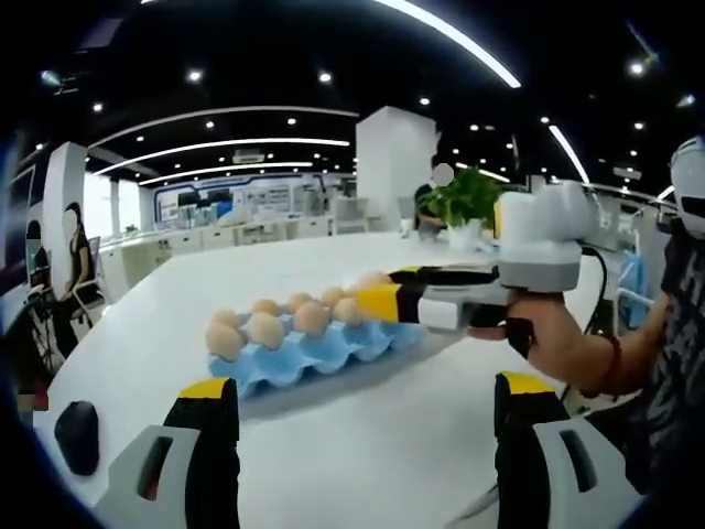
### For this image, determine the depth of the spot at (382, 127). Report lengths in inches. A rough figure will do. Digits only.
130

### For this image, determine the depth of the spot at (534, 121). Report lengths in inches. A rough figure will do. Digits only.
109

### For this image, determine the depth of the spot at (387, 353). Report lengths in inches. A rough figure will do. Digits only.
10

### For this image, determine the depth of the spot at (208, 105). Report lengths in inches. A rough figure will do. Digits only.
95

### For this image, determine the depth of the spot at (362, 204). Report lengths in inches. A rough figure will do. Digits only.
131

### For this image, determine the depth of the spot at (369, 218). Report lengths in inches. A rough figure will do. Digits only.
140

